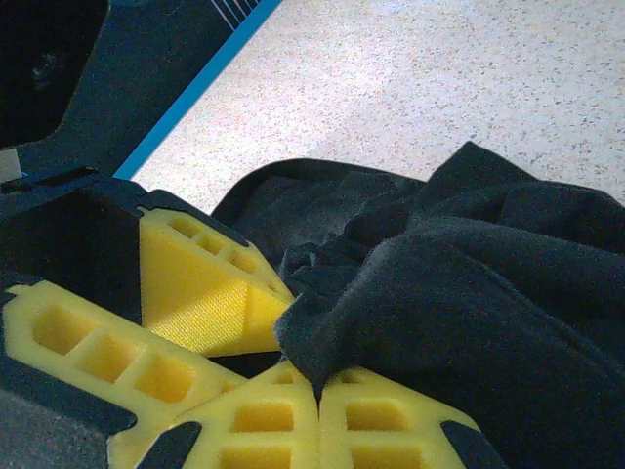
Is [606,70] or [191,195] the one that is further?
[191,195]

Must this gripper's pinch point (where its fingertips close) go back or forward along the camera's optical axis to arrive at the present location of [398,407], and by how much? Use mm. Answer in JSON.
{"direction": "back", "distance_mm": 24}

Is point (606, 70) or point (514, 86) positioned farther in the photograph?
point (514, 86)

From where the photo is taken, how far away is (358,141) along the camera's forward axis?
1.228 ft

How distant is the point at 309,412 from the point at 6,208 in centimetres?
9.6

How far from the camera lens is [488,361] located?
89mm

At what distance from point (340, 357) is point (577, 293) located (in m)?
0.093

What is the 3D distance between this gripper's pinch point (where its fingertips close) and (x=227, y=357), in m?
0.056

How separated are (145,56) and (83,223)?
612mm

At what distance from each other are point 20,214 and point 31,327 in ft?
0.140

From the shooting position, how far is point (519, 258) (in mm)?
120

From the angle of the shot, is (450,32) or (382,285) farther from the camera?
(450,32)

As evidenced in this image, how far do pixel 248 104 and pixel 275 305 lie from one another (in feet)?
1.487

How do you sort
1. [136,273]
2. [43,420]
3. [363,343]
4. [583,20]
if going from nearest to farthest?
[43,420] < [363,343] < [136,273] < [583,20]

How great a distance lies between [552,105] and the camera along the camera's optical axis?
288 mm

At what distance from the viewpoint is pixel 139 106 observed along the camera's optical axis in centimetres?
64.0

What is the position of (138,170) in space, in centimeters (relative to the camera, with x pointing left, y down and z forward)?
(27.9, -10.8, 60.5)

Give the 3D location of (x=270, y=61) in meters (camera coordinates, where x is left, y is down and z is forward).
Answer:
(0.064, -0.259, 0.557)

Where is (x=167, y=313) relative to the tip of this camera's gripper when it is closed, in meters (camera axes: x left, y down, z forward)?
(0.052, -0.009, 0.039)

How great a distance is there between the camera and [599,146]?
255 mm

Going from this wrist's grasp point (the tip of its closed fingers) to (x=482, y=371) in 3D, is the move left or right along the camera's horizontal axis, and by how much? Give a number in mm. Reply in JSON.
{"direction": "right", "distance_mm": 38}

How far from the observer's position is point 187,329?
5.22 inches

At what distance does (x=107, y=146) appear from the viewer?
24.71 inches

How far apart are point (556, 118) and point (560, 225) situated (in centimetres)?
13.3

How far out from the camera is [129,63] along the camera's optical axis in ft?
2.000

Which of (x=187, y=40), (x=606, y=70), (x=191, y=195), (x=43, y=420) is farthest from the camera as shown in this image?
(x=187, y=40)

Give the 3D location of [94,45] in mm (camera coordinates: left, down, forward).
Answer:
(58, -51, 100)
